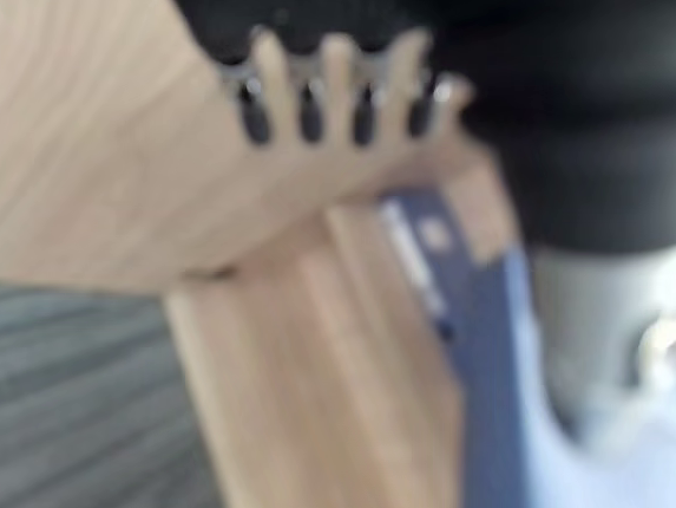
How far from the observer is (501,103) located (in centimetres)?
6.2

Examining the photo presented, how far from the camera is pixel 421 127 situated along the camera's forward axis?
0.171 meters

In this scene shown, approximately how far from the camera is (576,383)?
0.322 ft

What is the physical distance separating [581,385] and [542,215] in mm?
57

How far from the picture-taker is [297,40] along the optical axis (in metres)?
0.108

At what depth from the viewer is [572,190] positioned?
6.3 centimetres

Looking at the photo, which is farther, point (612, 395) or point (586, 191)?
point (612, 395)

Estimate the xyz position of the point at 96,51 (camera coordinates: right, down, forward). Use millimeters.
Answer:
(-163, -136, 260)

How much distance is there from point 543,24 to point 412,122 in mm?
114

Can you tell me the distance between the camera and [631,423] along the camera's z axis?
0.375 ft

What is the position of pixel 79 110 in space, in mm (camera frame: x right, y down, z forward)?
(-199, -110, 296)

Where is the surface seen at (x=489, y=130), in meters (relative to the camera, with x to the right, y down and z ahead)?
(0.027, -0.022, 0.067)

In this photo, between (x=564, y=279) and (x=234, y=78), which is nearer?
(x=564, y=279)

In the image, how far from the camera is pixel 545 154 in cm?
6.2

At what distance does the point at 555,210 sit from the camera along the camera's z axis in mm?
68

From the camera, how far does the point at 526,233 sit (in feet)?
0.255

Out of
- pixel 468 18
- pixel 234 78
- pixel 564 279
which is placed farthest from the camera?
pixel 234 78

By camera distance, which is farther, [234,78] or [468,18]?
[234,78]

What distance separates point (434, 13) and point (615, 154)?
0.114 feet

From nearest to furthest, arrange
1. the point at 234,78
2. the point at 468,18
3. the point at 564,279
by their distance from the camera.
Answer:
the point at 468,18
the point at 564,279
the point at 234,78

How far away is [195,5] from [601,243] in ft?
0.313

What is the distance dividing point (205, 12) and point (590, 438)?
0.176 m
